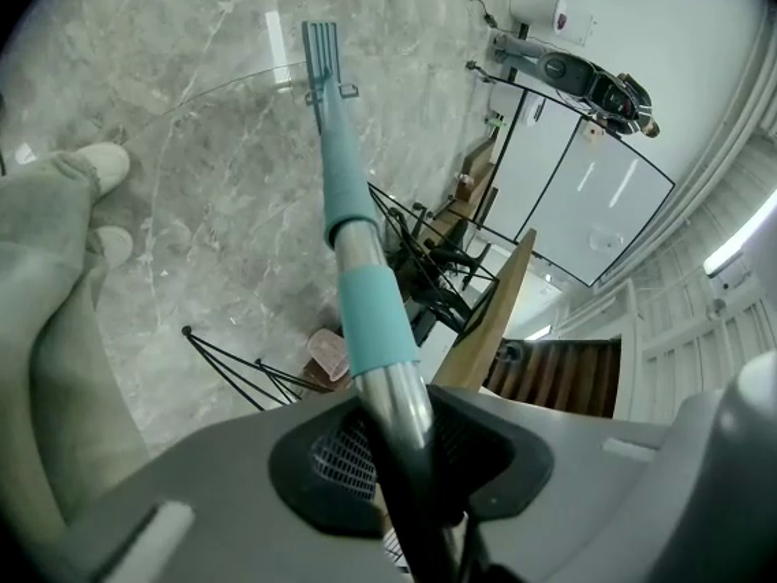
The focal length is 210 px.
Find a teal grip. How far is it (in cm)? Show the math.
Position in the image: (380, 339)
Edge pixels: (361, 266), (385, 366)
Apparent size = sqrt((385 - 361)**2 + (366 - 266)**2) = 103 px
Real size ~ 5.3 cm
Distance = focal length * real size / apparent size = 210 * 5.3 / 103 = 10.8 cm
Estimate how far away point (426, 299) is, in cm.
121.3
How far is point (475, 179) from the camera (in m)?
2.170
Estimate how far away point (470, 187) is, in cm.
209.8
